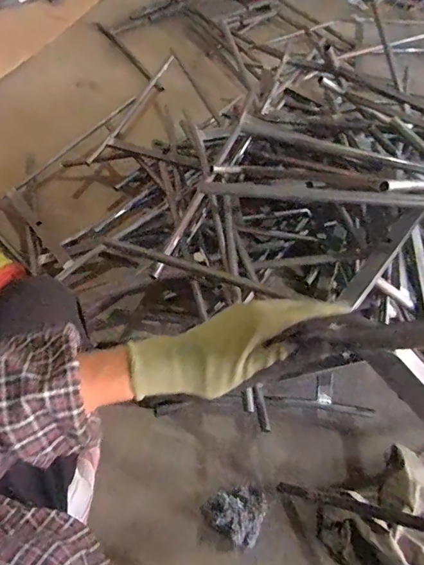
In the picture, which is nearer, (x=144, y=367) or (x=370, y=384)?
(x=144, y=367)

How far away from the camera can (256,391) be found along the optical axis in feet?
2.758

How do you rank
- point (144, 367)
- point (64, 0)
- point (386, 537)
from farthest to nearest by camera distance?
point (64, 0) → point (386, 537) → point (144, 367)

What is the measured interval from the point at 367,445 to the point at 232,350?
71.9 centimetres

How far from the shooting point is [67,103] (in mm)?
1892

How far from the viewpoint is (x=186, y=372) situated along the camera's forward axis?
35.1cm

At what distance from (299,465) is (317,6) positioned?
2366 mm

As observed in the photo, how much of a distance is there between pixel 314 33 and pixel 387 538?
181.5cm

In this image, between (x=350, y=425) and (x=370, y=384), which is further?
(x=370, y=384)

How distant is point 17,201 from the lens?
3.983ft

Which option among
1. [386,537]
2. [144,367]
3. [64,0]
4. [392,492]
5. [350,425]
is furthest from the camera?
[64,0]

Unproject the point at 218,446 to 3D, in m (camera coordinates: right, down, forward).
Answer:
(0.013, 0.346, 0.895)

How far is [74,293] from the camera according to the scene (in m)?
1.066

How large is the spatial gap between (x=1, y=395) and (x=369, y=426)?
0.833 meters

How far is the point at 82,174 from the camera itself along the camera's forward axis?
1351 mm

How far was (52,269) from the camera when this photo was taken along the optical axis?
3.540ft

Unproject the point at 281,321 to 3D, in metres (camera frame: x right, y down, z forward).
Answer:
(0.058, 0.033, 0.358)

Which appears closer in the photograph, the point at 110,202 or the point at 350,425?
the point at 350,425

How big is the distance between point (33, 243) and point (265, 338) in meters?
0.948

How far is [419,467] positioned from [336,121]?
0.868m

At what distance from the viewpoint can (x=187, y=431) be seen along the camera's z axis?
0.916 metres

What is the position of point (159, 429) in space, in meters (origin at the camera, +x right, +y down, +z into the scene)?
(-0.113, 0.318, 0.915)

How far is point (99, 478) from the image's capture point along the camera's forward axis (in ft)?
2.800
